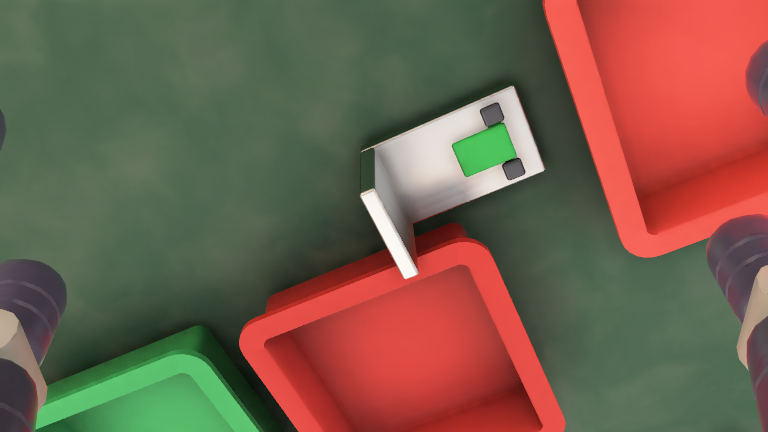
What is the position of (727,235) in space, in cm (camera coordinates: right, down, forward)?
(10.7, 0.6, 20.7)

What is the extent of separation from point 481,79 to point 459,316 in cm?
14.0

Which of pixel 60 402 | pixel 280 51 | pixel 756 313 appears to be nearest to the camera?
pixel 756 313

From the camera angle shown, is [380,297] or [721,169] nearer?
[721,169]

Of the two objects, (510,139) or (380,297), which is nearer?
(510,139)

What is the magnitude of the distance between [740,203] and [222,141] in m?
0.253

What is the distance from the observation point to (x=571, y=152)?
1.127 ft

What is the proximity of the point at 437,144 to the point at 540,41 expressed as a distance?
69 mm

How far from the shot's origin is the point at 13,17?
12.02 inches

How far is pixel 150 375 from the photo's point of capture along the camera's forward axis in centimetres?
35.6

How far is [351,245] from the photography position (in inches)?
14.45

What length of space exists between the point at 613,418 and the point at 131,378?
0.298 m

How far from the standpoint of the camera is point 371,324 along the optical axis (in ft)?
1.277

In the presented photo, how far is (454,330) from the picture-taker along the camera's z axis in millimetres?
393

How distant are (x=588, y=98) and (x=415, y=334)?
6.88 inches

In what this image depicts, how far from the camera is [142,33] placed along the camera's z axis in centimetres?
31.0

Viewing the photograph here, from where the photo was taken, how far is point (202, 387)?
361 mm

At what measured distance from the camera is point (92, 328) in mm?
390

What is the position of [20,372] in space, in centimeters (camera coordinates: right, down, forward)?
(-9.5, 4.1, 17.3)

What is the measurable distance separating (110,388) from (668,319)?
0.321 m

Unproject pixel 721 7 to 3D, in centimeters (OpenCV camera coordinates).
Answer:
(15.6, -9.6, 30.7)

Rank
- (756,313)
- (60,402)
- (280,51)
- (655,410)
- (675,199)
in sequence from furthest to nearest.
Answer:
(655,410)
(60,402)
(675,199)
(280,51)
(756,313)

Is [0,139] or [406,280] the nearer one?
[0,139]
